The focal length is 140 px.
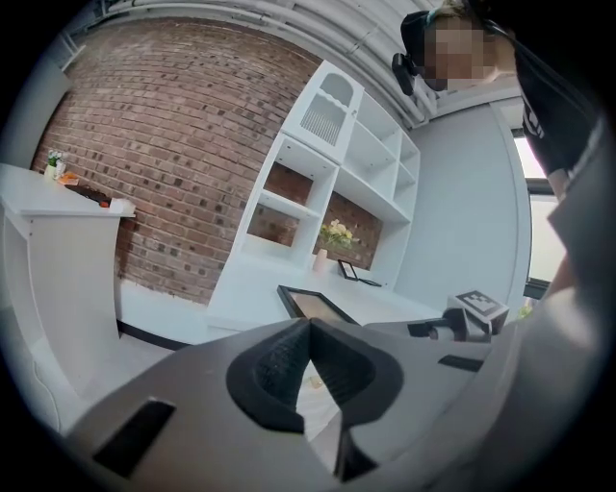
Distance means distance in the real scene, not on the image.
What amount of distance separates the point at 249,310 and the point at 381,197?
2.662 ft

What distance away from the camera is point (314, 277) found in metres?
0.581

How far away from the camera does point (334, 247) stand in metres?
1.003

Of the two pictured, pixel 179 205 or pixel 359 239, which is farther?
pixel 359 239

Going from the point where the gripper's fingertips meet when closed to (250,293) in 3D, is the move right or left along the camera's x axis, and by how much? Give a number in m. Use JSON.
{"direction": "left", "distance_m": 0.108}

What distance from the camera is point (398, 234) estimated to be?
37.25 inches

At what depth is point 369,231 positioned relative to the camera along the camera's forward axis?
1.141 metres

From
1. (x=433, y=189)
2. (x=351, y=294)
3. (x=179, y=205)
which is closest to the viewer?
(x=351, y=294)

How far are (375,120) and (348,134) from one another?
1.605 feet

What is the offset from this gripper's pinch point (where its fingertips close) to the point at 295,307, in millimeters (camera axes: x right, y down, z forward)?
(-28, 46, 107)

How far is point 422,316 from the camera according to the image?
0.457 metres

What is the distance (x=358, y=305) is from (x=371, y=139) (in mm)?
861

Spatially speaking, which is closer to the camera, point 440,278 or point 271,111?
point 271,111

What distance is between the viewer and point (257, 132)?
68.2cm

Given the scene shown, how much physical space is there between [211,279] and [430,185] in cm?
183.0

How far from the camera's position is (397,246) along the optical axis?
36.81 inches

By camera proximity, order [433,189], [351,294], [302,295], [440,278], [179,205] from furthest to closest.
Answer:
1. [433,189]
2. [440,278]
3. [179,205]
4. [351,294]
5. [302,295]

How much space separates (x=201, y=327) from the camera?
62.4 centimetres

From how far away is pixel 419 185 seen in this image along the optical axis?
1141 millimetres

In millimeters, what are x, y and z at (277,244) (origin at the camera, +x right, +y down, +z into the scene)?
(-155, -1, 742)

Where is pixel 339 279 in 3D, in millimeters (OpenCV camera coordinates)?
(167, 182, 745)

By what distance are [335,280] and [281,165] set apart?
0.690m

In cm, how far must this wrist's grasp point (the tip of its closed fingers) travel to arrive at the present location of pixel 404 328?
10.5

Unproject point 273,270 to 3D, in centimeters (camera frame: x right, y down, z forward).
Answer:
(-10.9, 8.3, 45.9)

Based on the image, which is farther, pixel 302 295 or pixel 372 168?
pixel 372 168

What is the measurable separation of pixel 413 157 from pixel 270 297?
1416 millimetres

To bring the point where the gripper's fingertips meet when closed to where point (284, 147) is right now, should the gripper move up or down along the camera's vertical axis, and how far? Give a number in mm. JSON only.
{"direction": "up", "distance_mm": 461}
